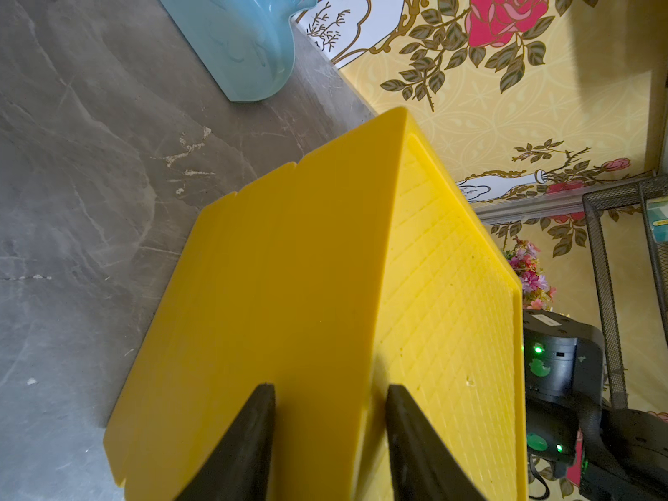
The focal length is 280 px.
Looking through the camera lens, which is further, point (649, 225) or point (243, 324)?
point (649, 225)

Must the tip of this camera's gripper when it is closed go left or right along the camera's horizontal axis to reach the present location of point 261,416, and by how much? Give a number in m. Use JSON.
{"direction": "left", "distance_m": 0.017}

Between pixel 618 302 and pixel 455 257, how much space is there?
701mm

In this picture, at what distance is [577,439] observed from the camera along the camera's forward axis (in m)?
0.250

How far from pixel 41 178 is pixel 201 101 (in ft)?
0.484

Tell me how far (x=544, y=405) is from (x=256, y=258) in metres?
0.286

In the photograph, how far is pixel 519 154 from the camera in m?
0.585

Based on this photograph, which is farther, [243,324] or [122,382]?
[122,382]

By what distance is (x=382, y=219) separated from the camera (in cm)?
10.2

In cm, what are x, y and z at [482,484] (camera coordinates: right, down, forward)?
(7.4, 10.9, 14.4)

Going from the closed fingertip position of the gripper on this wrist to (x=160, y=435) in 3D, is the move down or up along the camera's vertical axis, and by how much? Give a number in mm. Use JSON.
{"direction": "down", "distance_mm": 44}

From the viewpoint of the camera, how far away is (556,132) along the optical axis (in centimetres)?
52.0

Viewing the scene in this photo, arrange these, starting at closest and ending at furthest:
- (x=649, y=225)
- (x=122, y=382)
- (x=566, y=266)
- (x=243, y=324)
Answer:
(x=243, y=324) → (x=122, y=382) → (x=649, y=225) → (x=566, y=266)

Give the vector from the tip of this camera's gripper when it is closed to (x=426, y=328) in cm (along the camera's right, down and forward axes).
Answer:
(4.1, -1.8, 2.1)

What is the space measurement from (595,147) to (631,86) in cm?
13.0

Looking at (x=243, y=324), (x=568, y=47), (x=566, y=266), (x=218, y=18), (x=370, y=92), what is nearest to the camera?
(x=243, y=324)

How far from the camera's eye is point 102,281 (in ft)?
0.684

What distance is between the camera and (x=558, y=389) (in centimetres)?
25.0

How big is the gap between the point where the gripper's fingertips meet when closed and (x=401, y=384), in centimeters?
2.7

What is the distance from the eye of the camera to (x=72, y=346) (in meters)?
0.193

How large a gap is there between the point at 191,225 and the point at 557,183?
2.482 feet

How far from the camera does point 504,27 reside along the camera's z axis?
14.71 inches

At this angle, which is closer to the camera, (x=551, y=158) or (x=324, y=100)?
(x=324, y=100)

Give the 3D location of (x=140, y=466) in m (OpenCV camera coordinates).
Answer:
(-0.103, 0.108, 0.148)

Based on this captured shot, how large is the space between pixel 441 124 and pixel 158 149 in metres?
0.491

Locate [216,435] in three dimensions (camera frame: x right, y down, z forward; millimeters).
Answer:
(-49, 71, 115)

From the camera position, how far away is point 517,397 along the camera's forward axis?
7.93 inches
